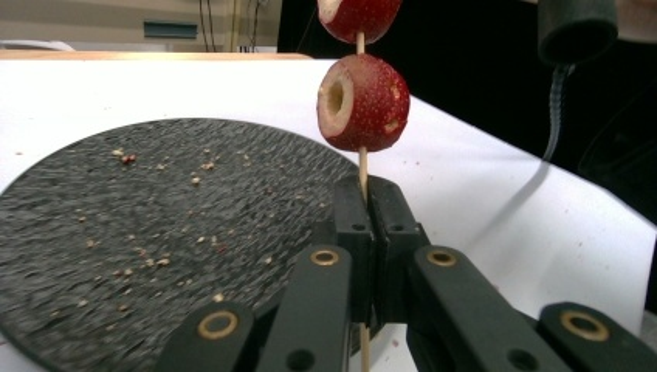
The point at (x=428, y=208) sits 27.8 centimetres from the camera.
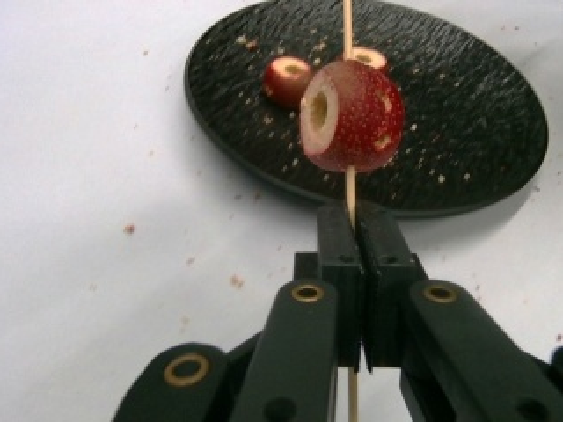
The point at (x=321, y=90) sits 8.8 centimetres from the camera.
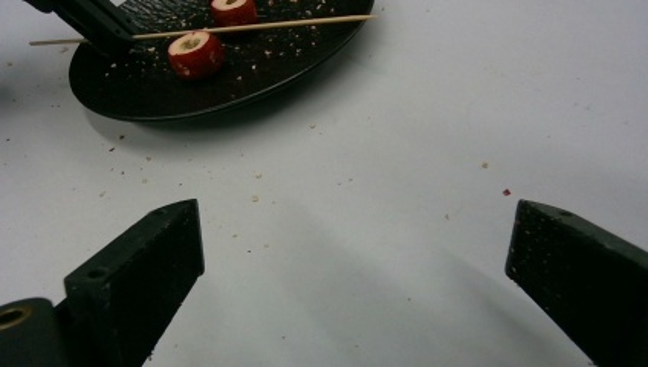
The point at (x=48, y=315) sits 5.1 centimetres from the camera.
